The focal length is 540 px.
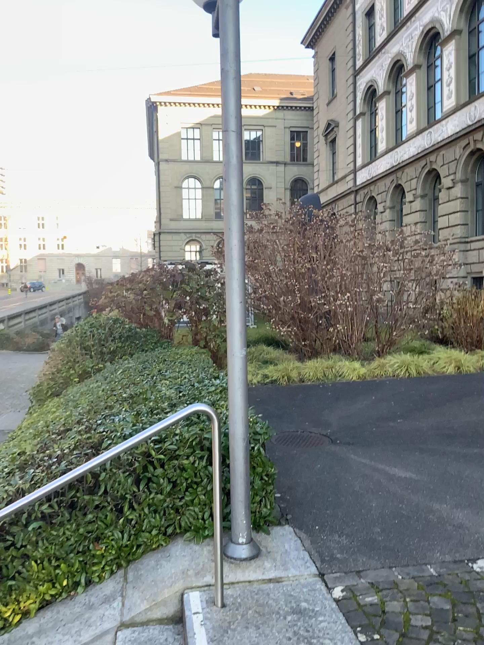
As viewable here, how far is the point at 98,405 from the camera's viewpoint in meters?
4.65

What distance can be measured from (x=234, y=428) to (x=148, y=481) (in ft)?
2.77

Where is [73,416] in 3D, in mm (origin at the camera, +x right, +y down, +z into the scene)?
(-1440, 861, 4637)

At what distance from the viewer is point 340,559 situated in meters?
2.96

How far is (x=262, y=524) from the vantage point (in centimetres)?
334

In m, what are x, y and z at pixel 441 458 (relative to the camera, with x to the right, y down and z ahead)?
(1.73, 1.24, 4.67)

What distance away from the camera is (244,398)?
305 centimetres

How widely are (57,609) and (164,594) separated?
0.77m

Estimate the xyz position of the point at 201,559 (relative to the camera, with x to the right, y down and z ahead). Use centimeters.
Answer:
(-22, 135, 298)

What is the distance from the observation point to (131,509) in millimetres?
3457

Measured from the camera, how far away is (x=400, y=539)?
3162 millimetres

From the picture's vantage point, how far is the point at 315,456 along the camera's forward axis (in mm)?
4906

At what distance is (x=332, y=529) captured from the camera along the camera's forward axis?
3.35 metres

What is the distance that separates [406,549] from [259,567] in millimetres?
840

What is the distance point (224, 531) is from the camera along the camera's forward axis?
10.7ft

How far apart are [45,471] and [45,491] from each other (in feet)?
4.39
